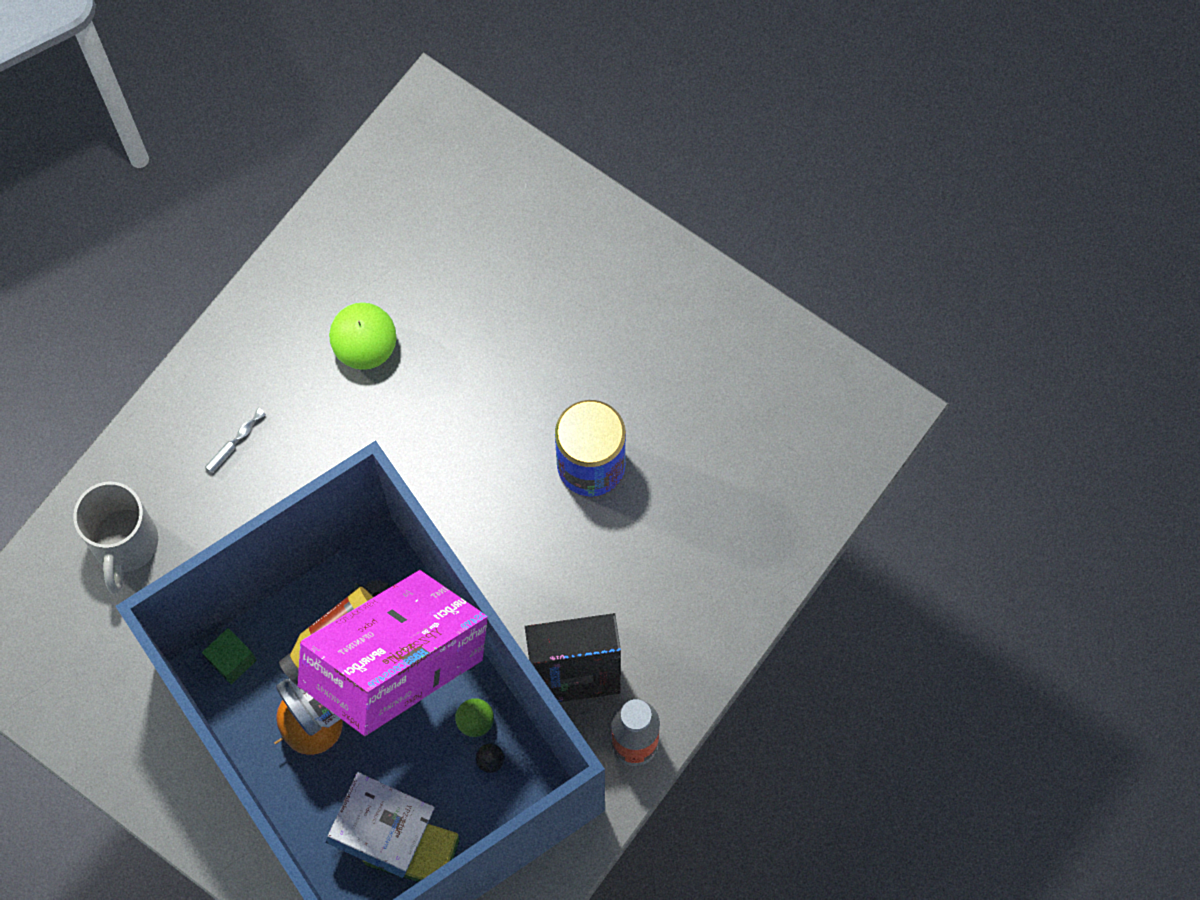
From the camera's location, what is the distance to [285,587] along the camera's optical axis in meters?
2.571

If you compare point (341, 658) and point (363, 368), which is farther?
point (363, 368)

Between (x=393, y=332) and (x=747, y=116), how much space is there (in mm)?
1205

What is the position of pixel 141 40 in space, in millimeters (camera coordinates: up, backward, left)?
(629, -3717, 705)

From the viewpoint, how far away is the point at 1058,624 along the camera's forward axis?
3.414 meters

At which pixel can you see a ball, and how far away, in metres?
(474, 717), 2.485 metres

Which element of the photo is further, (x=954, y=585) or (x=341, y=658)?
(x=954, y=585)

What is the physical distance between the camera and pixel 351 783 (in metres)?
2.504

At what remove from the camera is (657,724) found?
2422 mm

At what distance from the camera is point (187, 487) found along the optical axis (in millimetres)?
2611

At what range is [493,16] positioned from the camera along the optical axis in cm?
372.7

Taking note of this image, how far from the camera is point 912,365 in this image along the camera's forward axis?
3.540m

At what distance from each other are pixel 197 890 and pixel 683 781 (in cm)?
68.1

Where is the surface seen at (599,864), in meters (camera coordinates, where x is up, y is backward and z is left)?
(-0.425, -2.479, 0.001)

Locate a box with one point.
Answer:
(380, 825)

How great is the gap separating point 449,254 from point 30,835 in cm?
115.4

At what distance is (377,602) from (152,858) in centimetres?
114.1

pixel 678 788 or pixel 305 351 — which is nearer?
pixel 305 351

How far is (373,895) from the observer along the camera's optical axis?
246.7 cm
